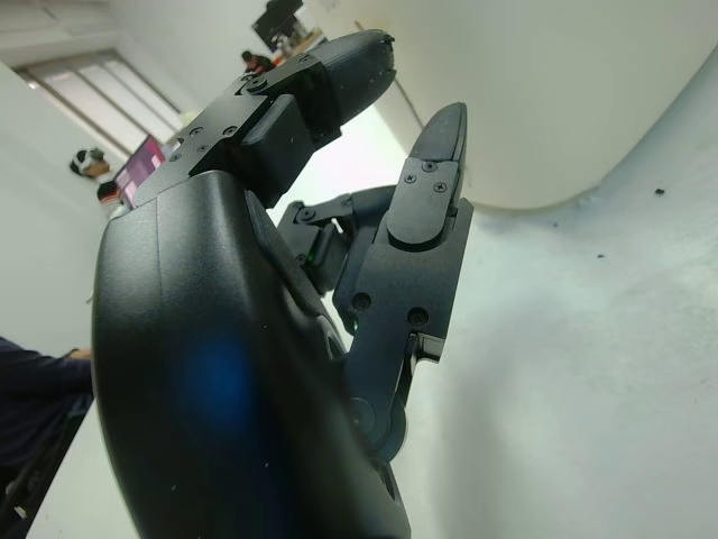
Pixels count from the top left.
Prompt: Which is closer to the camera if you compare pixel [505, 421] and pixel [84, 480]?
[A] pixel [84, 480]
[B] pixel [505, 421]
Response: B

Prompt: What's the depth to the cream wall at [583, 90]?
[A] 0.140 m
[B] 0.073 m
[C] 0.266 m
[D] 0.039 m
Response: A

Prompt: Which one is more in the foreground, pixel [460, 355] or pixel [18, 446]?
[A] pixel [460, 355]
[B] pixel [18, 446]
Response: A

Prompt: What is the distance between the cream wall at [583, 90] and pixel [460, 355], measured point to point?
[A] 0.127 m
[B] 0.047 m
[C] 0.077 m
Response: A

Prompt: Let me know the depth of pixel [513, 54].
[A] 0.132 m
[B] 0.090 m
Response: A

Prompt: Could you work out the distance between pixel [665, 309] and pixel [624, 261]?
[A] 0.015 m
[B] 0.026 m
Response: B

